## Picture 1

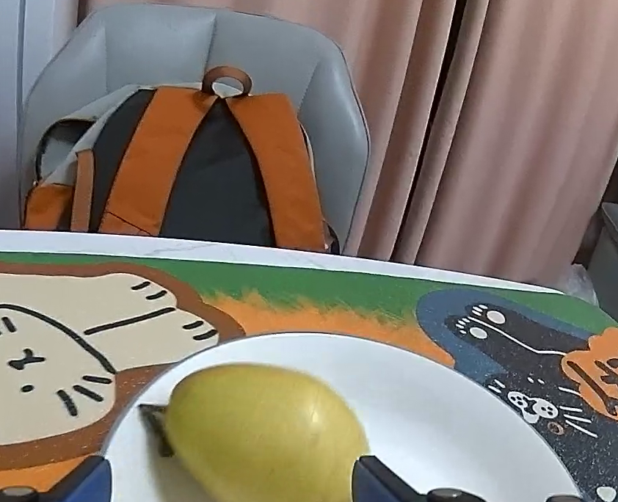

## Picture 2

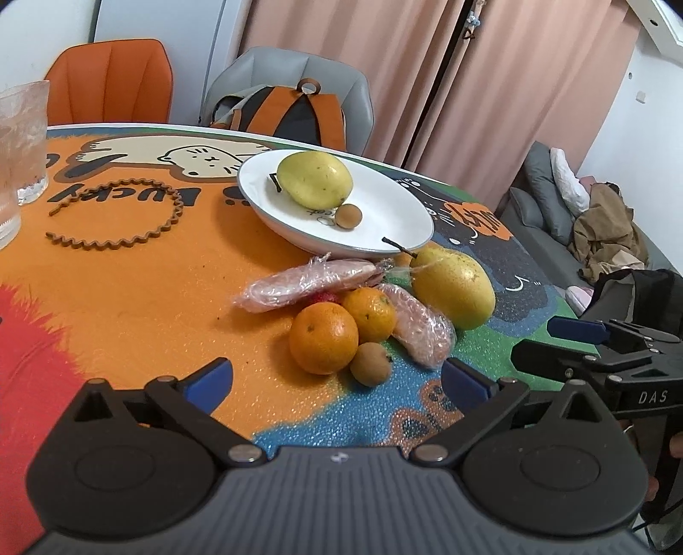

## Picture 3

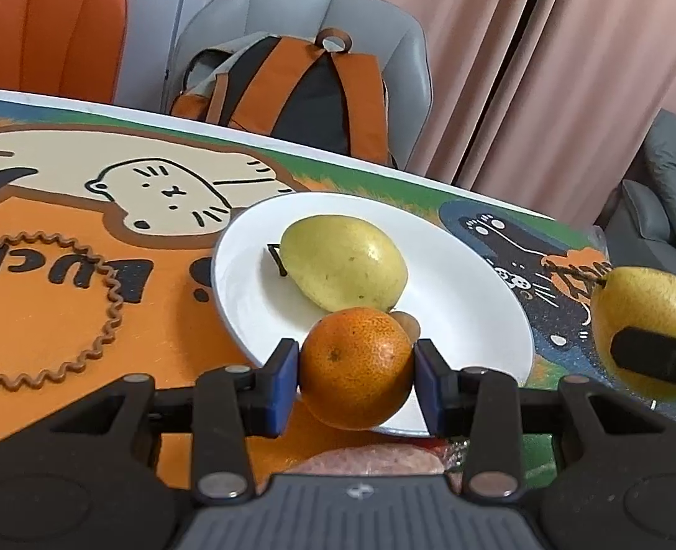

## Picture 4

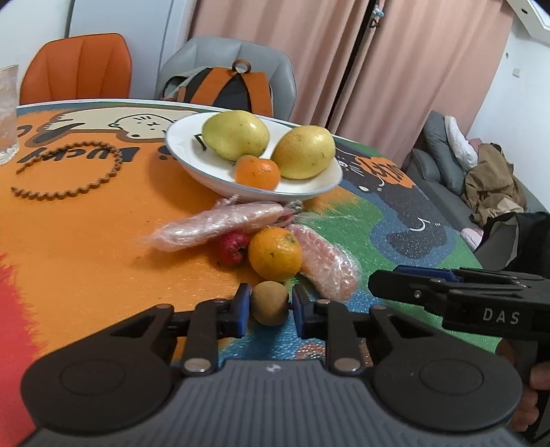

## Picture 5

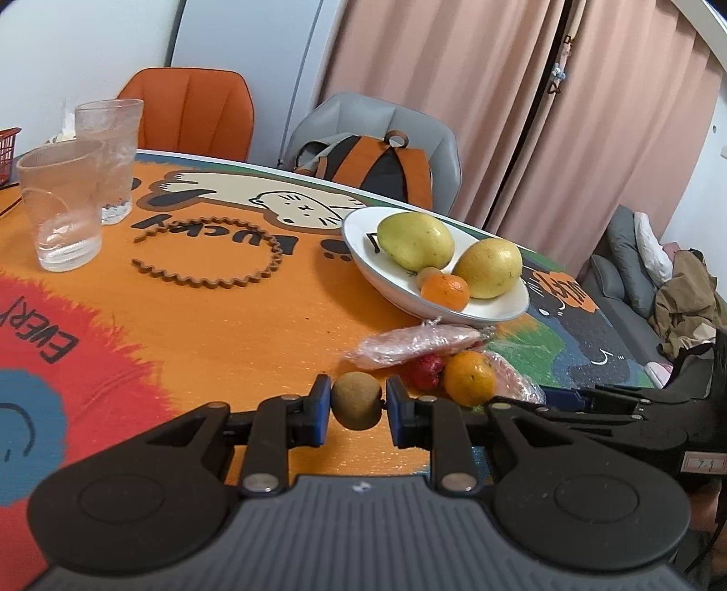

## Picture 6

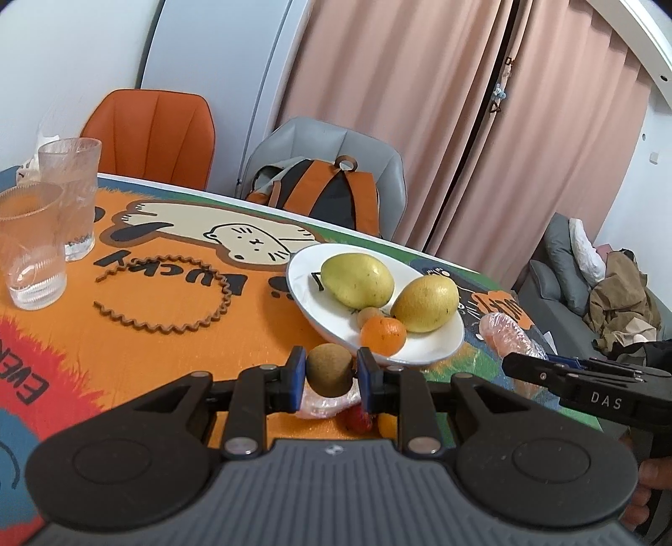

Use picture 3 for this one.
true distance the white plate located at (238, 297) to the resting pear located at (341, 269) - 6.0 cm.
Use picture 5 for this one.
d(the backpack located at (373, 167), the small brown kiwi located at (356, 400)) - 74.2 cm.
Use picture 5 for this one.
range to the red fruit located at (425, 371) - 22.3 cm.
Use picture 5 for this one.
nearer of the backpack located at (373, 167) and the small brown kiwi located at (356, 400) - The small brown kiwi.
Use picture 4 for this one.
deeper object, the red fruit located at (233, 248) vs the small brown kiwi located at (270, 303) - The red fruit.
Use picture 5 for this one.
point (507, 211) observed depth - 162.5 cm.
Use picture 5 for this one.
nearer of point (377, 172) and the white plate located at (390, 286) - The white plate located at (390, 286).
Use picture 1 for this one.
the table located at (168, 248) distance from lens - 39.9 cm.
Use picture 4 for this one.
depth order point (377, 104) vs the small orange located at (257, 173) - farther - Point (377, 104).
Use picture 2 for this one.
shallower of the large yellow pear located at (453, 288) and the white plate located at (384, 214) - The large yellow pear.
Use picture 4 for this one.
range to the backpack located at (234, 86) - 69.3 cm.
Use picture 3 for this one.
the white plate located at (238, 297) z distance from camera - 25.6 cm.
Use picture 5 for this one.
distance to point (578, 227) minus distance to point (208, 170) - 122.9 cm.
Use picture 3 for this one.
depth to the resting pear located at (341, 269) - 26.2 cm.
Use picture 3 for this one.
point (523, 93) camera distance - 150.0 cm.
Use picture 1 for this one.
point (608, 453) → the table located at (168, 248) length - 34.6 cm.
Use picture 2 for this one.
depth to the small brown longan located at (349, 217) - 31.4 cm.
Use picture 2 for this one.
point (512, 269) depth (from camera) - 40.8 cm.
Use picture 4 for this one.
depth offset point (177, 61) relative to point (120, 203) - 47.7 cm.
